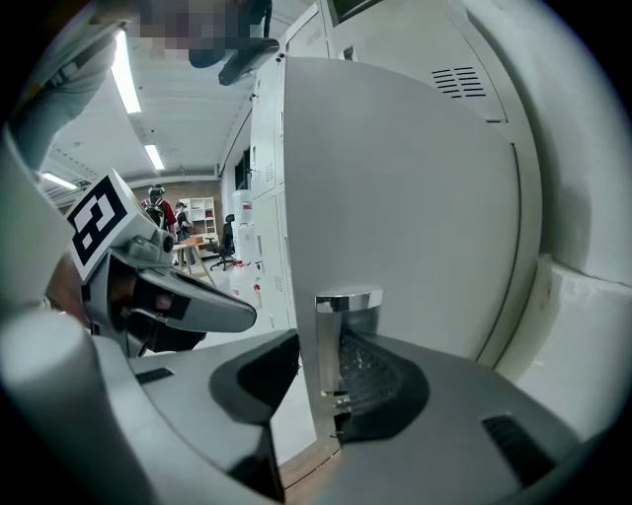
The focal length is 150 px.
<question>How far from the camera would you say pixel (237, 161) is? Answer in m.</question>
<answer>2.92 meters</answer>
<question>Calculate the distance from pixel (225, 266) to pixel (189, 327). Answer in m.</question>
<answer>3.71 meters</answer>
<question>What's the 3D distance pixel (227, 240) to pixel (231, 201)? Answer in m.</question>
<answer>1.20 meters</answer>
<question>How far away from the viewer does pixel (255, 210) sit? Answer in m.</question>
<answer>0.67 meters</answer>
